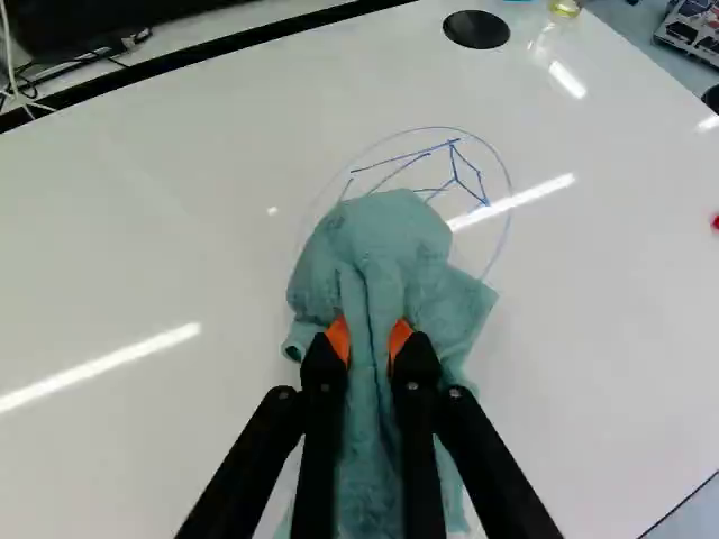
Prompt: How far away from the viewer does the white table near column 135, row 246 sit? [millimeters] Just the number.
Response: 243

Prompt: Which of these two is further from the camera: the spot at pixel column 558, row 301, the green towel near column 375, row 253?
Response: spot at pixel column 558, row 301

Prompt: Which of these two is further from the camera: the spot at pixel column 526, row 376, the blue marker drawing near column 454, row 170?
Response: blue marker drawing near column 454, row 170

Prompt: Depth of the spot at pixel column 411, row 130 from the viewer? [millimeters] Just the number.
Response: 292

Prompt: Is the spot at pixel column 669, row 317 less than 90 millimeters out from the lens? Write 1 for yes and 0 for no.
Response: 0

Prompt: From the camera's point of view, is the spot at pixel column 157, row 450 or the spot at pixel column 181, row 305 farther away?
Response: spot at pixel column 181, row 305

